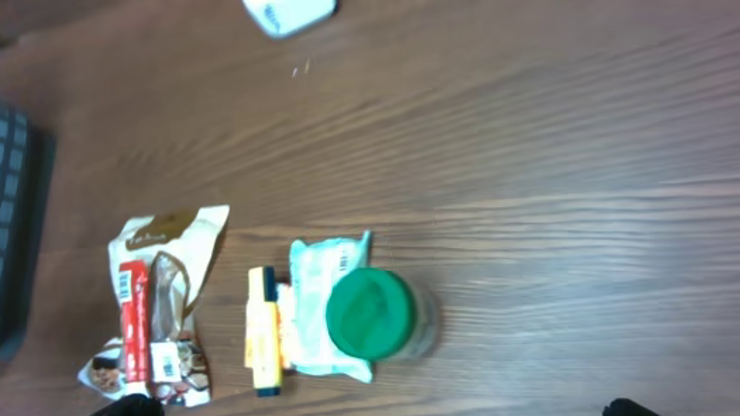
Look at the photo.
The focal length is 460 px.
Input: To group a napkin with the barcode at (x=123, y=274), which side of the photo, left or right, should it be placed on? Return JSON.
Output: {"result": "left"}
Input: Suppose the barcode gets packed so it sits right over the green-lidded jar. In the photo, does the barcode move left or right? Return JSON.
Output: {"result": "right"}
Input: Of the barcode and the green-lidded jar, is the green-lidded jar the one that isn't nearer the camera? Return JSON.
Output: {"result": "no"}
